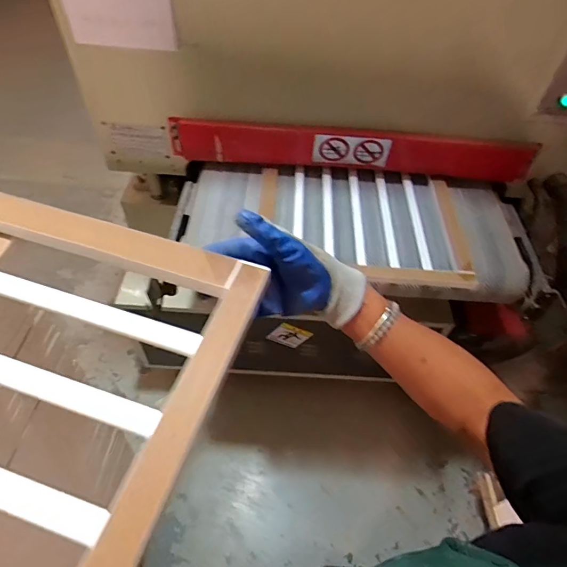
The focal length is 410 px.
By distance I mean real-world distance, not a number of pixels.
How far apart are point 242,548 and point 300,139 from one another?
4.279ft

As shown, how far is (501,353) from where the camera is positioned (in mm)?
1438

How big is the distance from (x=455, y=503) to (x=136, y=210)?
4.863 ft

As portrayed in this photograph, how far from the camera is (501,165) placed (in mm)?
1024

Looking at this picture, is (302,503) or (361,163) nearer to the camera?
(361,163)

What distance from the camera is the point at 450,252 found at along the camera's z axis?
0.92 m

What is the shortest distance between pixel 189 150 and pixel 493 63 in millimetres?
794

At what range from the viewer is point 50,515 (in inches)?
9.83

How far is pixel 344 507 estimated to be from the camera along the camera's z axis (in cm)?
140.8

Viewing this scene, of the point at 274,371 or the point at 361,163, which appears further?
the point at 274,371

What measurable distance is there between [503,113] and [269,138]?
0.62 metres

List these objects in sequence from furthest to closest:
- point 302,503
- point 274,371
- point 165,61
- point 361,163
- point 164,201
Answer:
point 274,371, point 302,503, point 164,201, point 361,163, point 165,61

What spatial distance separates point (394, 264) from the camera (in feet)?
2.90

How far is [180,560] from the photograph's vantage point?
1307 mm

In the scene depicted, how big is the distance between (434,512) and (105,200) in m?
2.41

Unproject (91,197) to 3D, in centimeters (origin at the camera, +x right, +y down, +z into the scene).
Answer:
(-122.8, -55.2, 260.3)

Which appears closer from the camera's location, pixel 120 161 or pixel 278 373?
pixel 120 161

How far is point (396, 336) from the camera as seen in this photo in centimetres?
44.8

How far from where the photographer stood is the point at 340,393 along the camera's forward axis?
1593 mm

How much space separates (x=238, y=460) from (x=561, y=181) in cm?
136.2

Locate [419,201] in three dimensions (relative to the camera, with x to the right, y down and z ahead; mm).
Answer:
(351, -211, 1045)

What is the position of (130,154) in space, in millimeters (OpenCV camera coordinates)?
(-416, -351, 1102)

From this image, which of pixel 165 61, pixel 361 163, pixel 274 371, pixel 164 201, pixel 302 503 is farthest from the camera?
pixel 274 371
